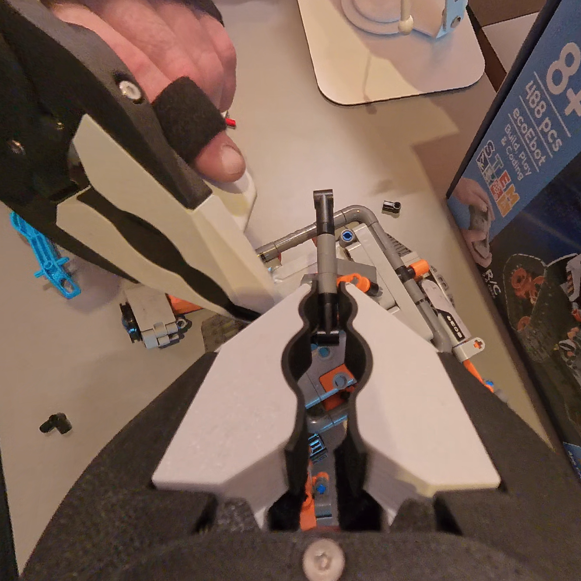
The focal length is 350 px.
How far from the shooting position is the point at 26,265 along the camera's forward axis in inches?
12.88

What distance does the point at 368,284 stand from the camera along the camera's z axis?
0.552ft

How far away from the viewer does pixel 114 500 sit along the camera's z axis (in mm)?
61

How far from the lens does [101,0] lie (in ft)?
0.464

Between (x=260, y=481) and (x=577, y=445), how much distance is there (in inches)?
10.64

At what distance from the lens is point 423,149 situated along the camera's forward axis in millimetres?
331

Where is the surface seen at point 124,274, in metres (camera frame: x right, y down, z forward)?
(-0.073, -0.006, 0.169)

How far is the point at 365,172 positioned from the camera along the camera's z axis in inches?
12.97

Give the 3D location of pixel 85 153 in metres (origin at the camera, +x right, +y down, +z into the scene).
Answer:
(-0.067, -0.045, 0.130)

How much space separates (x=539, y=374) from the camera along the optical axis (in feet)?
0.789

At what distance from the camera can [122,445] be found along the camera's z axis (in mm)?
72

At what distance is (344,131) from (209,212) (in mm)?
256

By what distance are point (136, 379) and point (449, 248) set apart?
11.13 inches

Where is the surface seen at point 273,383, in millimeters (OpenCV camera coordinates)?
(-3, 23, 83)

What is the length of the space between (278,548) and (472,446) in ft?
0.136

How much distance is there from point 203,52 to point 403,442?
175 millimetres

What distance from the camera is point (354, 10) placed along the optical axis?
37.6 cm
